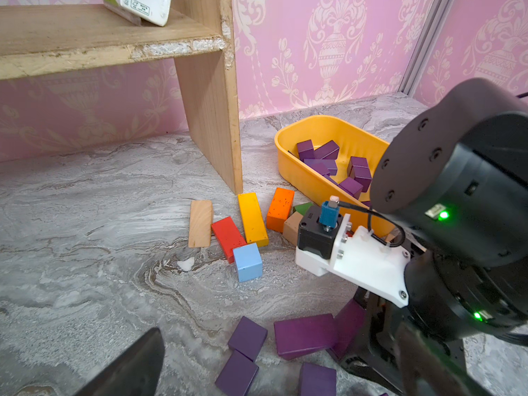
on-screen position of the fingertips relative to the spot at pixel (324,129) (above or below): below
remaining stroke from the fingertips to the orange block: 25.1cm
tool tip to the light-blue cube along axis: 16.9cm
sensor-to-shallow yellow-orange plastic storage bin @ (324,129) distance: 47.9cm
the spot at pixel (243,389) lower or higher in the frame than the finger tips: lower
